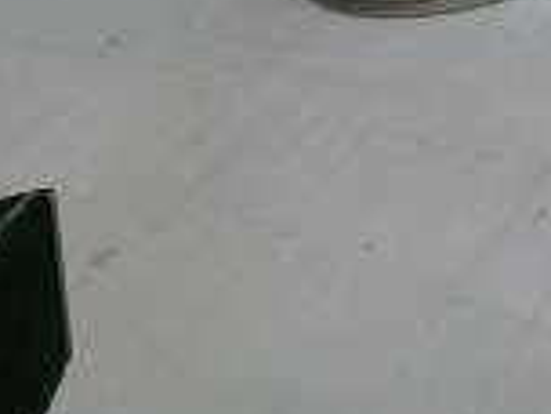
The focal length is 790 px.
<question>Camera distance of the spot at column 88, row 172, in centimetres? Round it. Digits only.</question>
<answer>28</answer>
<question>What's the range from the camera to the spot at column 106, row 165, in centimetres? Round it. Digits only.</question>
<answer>28</answer>
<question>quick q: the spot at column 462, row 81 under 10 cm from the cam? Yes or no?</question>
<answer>no</answer>
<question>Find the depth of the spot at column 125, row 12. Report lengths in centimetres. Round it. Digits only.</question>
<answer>37</answer>
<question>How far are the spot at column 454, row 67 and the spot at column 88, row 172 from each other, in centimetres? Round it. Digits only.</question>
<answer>13</answer>
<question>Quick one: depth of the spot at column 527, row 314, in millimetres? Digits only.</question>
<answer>176</answer>
